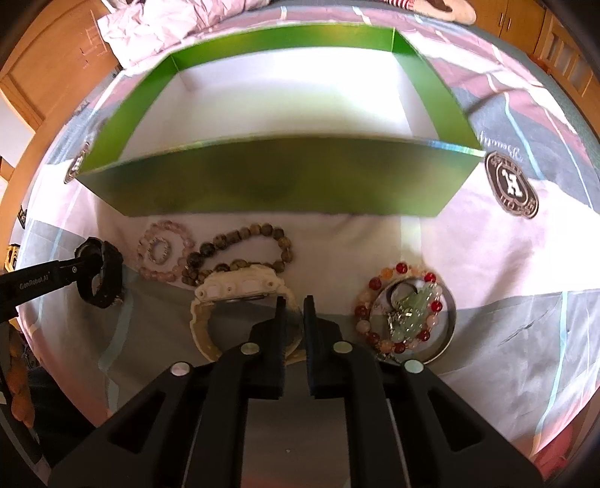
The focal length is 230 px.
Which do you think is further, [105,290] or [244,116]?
[244,116]

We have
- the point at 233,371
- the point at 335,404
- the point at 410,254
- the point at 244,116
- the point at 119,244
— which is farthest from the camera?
the point at 244,116

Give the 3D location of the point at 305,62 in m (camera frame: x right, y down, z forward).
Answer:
(0.011, -0.216, 0.212)

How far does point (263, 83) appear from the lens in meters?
0.23

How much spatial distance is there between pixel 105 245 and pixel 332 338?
172 millimetres

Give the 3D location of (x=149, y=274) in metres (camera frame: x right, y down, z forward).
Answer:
(-0.118, 0.023, 0.158)

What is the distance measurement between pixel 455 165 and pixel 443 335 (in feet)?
0.35

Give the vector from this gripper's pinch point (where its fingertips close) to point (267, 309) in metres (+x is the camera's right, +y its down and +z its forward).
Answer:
(-0.019, 0.004, 0.012)

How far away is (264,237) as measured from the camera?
0.16m

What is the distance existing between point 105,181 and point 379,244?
0.20 meters

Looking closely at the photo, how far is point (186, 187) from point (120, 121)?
12.8cm

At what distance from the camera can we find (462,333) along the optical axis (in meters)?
0.12

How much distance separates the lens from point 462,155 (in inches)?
3.35

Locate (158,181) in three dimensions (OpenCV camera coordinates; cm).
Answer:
(-8.9, -4.1, 12.7)

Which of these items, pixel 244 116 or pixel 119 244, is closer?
pixel 119 244

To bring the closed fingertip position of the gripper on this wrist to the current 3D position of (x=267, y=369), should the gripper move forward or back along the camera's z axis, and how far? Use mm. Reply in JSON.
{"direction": "back", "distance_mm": 61}

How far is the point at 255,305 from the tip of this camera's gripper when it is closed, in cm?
3.0

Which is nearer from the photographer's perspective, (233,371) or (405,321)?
(233,371)

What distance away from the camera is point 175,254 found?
0.531 feet

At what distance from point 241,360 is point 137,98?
260 millimetres

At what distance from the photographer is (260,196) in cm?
14.4

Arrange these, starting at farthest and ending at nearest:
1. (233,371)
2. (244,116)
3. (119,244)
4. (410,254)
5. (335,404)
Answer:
(244,116) → (119,244) → (410,254) → (335,404) → (233,371)

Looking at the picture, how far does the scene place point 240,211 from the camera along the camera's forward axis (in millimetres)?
166

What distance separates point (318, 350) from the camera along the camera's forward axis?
0.08m

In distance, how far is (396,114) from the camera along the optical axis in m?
0.19

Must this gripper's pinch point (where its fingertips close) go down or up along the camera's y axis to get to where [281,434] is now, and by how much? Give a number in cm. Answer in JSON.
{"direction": "down", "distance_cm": 8.3}

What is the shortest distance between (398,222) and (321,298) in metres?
0.08
